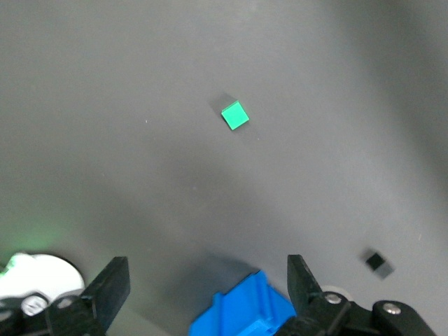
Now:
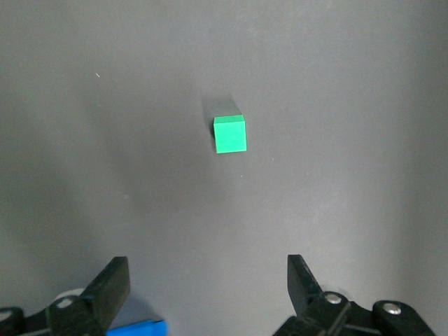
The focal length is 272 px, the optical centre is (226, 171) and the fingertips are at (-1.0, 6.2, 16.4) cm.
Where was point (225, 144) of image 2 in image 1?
[235, 122]
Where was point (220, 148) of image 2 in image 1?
[232, 126]
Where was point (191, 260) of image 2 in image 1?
[256, 214]
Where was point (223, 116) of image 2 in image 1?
[227, 106]
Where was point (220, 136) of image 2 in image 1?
[229, 118]
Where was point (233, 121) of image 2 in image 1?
[232, 105]
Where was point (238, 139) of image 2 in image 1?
[241, 114]
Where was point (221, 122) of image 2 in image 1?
[225, 110]
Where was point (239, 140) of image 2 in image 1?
[242, 115]
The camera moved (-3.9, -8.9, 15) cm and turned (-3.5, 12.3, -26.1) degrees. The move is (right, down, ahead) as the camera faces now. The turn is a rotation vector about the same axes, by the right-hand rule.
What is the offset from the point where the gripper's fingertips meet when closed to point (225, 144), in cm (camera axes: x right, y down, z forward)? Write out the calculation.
Same point in image 1: (235, 122)
Lens distortion: small
Corrected for the turn = (235, 122) rotated by (3.5, -12.3, 26.1) degrees = (203, 101)
Shift in y = 101 - 144 = -43 px
Pixels from centre = 101 - 171 = -70 px
Depth = (focal length * move down - pixels from centre * move ahead) / shift = (272 * (-8.9) - (-70) * 15) / (-43) = (-2420.8 - (-1050)) / (-43) = -1370.8 / (-43) = 31.9 cm
Right of the camera = (x - centre x) * depth / focal length = (225 - 226) * 31.9 / 272 = -0.1 cm
Down from the camera = (y - centre y) * depth / focal length = (144 - 171) * 31.9 / 272 = -3.2 cm
From the fingertips = (right, down, depth) - fingertips = (-0.1, -3.2, 31.9) - (-1.0, 6.2, 16.4) = (0.9, -9.4, 15.5) cm
Is that point where the fingertips would close? no
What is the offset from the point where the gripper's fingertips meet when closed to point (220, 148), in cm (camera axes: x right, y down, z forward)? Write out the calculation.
Same point in image 1: (232, 126)
Lens distortion: small
Corrected for the turn = (232, 126) rotated by (3.5, -12.3, 26.1) degrees = (198, 103)
Shift in y = 103 - 148 = -45 px
Pixels from centre = 103 - 171 = -68 px
Depth = (focal length * move down - pixels from centre * move ahead) / shift = (272 * (-8.9) - (-68) * 15) / (-45) = (-2420.8 - (-1020)) / (-45) = -1400.8 / (-45) = 31.1 cm
Right of the camera = (x - centre x) * depth / focal length = (220 - 226) * 31.1 / 272 = -0.7 cm
Down from the camera = (y - centre y) * depth / focal length = (148 - 171) * 31.1 / 272 = -2.6 cm
From the fingertips = (right, down, depth) - fingertips = (-0.7, -2.6, 31.1) - (-1.0, 6.2, 16.4) = (0.3, -8.8, 14.7) cm
Is that point where the fingertips would close? no
